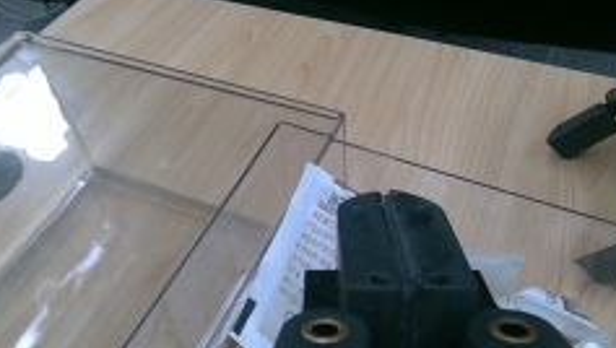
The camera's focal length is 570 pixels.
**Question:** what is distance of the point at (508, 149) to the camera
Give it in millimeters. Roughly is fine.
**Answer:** 376

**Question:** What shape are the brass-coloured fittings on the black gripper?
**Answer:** Round, like rings

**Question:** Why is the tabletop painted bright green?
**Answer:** It isn't; it's light brown wood grain.

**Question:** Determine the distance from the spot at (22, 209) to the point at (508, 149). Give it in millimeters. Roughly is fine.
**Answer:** 317

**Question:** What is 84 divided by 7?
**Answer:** 12

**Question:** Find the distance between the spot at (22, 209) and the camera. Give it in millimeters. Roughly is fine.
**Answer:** 361

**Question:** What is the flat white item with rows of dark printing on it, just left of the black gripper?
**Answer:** It looks like a printed paper packet or sheet.

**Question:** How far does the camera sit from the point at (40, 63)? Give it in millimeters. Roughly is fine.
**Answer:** 316

